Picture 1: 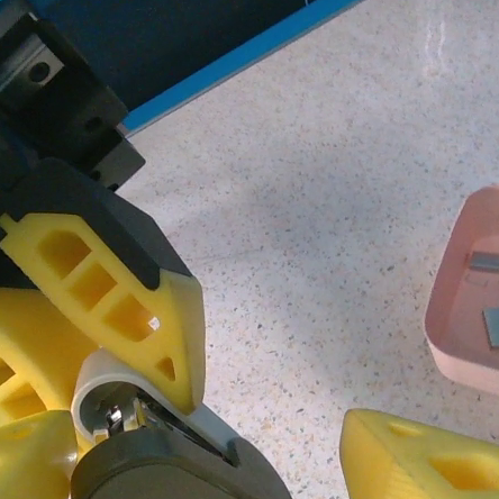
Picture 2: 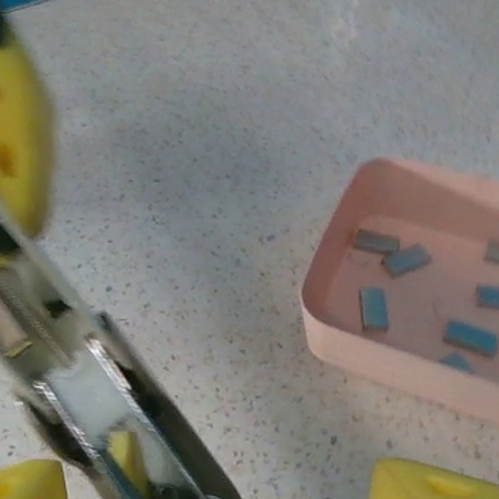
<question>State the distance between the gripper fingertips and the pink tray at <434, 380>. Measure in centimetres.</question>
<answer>21</answer>
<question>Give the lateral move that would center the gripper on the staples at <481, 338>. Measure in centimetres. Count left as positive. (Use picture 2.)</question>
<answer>-14</answer>
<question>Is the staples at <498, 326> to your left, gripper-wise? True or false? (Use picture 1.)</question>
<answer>False.</answer>
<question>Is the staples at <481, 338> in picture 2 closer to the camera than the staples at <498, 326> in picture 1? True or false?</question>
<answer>False.</answer>
